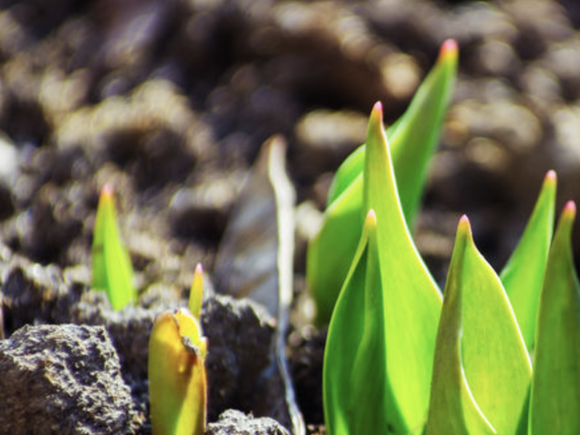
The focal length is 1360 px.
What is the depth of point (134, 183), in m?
0.344
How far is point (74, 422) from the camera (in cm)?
22.4
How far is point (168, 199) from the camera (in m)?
0.339
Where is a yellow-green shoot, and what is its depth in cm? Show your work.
Position in the image: (350, 185)
Edges: (314, 315), (457, 46)
Size in pixels = √((457 - 314)² + (315 - 46)²) = 305 px
Physical size ≈ 5.8 cm
Distance = focal length × physical size / size in pixels = 1360 × 5.8 / 305 = 25.9 cm
